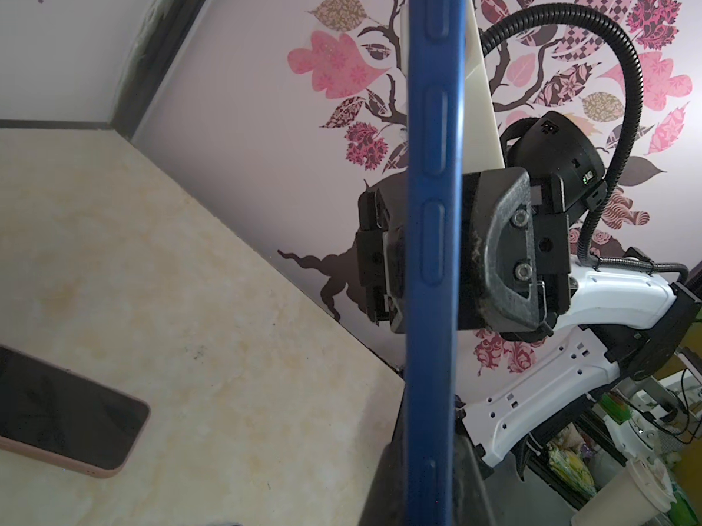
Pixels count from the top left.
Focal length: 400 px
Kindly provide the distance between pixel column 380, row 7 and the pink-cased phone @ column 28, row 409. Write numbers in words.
Sixty-nine centimetres.
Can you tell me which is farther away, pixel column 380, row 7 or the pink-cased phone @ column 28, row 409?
Pixel column 380, row 7.
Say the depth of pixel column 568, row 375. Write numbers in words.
Forty-four centimetres.
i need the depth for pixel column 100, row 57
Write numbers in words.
Seventy-five centimetres.
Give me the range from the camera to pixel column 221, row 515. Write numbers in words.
Forty-three centimetres.
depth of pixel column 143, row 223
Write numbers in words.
Sixty-seven centimetres.
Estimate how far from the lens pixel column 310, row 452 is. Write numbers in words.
Fifty-four centimetres.
